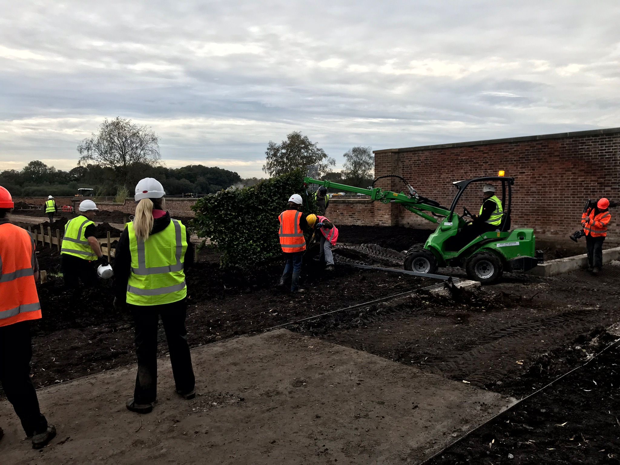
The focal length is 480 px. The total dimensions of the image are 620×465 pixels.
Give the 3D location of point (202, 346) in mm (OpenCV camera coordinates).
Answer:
(-1284, 1364, 5688)

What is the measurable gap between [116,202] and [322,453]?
121 feet

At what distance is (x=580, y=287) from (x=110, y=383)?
8.69 m

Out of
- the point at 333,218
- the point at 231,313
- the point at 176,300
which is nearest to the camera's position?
the point at 176,300

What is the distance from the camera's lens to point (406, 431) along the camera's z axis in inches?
142

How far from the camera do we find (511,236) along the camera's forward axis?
31.9 feet

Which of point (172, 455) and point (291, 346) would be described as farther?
point (291, 346)

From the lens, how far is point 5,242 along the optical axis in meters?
3.53

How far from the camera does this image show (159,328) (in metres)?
6.67

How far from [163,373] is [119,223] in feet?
83.8

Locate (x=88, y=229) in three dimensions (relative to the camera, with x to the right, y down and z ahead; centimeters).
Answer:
(-362, -6, 777)

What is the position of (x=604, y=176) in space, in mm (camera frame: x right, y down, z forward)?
(8806, -1671, 14219)

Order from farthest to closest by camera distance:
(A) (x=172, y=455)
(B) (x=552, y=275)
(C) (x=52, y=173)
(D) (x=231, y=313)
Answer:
(C) (x=52, y=173), (B) (x=552, y=275), (D) (x=231, y=313), (A) (x=172, y=455)

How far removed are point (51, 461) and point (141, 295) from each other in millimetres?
1329

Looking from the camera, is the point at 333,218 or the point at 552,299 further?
the point at 333,218

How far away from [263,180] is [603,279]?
320 inches

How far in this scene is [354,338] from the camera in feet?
19.5

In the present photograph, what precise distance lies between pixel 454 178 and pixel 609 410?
14.3 m

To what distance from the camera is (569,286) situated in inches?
374

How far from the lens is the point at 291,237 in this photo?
8.36 m

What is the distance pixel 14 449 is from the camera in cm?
344

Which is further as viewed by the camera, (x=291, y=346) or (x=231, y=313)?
(x=231, y=313)

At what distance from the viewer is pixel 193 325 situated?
6746mm
